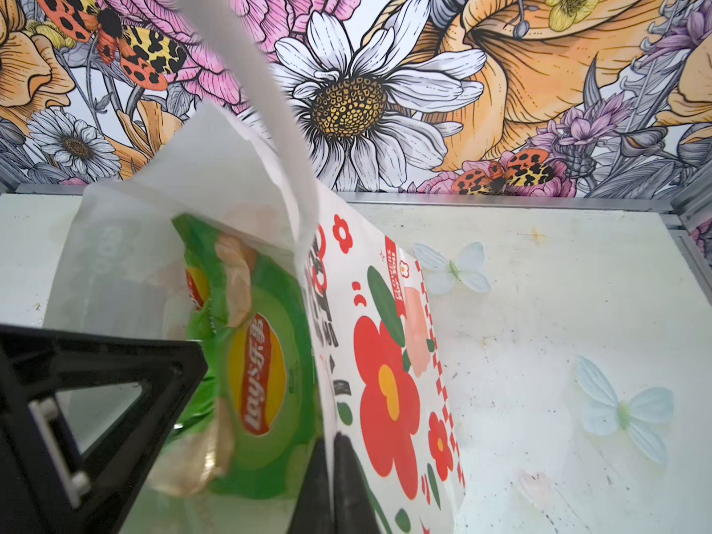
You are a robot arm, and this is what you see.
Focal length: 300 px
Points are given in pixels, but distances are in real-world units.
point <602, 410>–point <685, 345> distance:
15.2 cm.
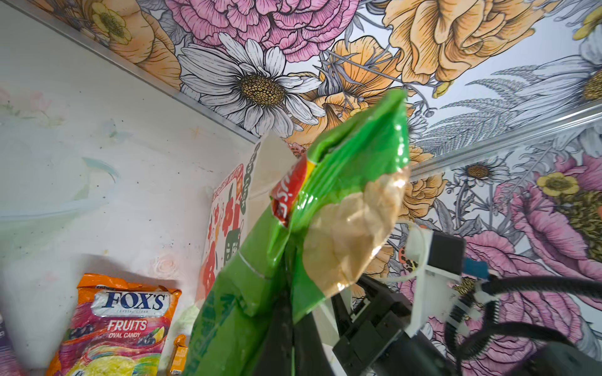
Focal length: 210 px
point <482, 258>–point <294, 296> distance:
71.4 cm.
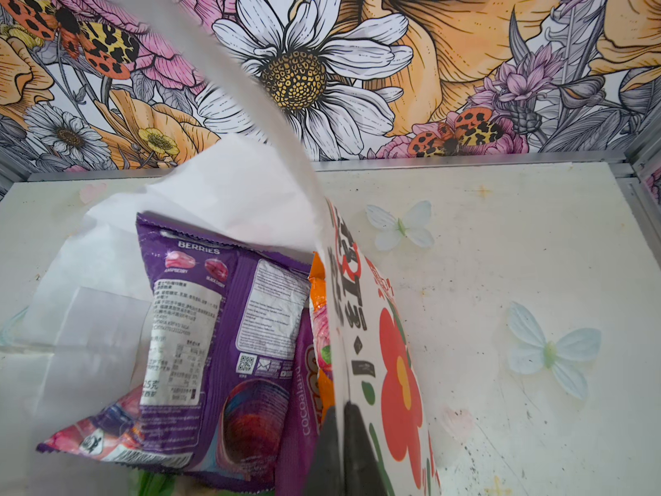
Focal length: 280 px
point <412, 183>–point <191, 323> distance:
40.1 cm.
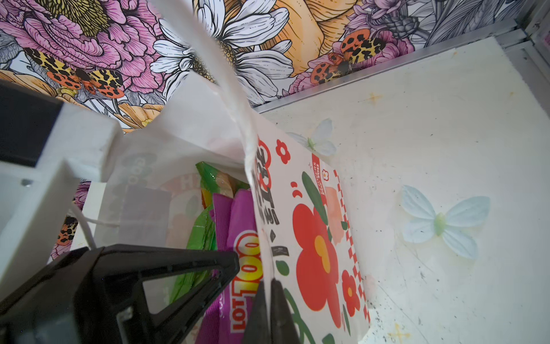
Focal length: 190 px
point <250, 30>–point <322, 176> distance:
29.3 cm.
